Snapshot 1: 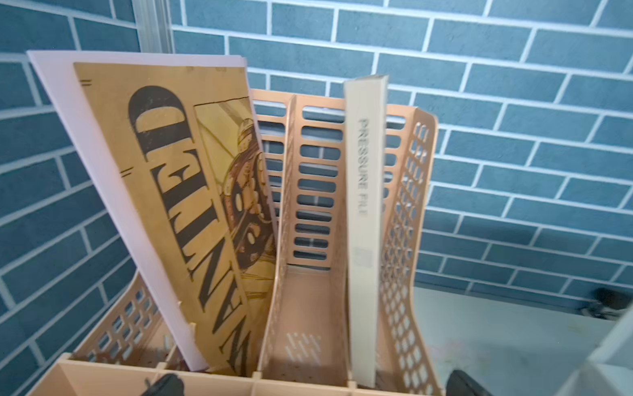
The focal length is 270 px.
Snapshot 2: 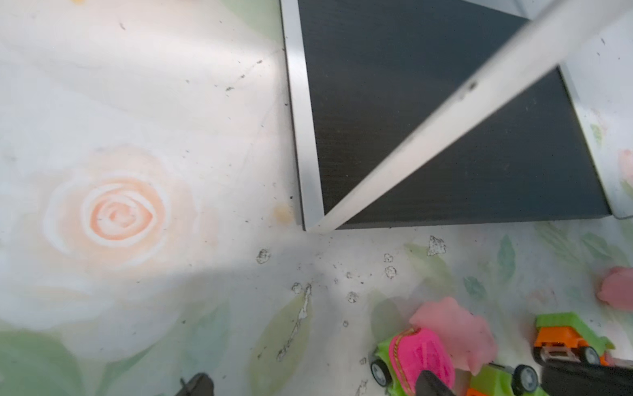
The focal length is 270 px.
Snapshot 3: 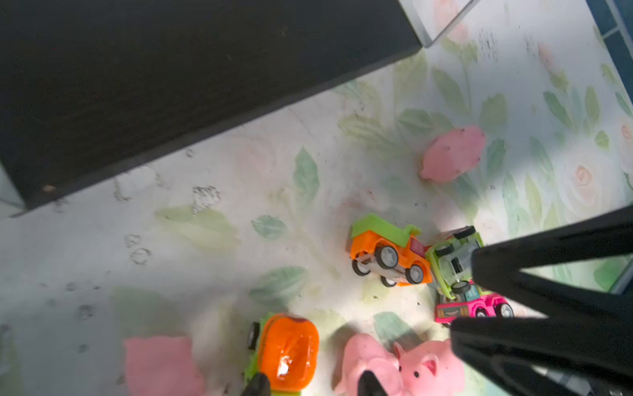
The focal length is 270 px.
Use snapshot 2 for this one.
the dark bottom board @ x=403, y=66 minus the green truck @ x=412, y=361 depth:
3.3 in
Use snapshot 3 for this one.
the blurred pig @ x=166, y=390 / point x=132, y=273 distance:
2.1 in
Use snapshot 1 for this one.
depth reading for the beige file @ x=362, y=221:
6.7 in
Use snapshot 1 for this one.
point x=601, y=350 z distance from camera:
6.6 in
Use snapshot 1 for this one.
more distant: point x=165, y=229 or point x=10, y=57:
point x=10, y=57
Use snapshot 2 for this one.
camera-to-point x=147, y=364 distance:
4.6 in
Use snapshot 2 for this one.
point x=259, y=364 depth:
5.1 in
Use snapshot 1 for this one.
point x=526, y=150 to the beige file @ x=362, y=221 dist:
14.9 in
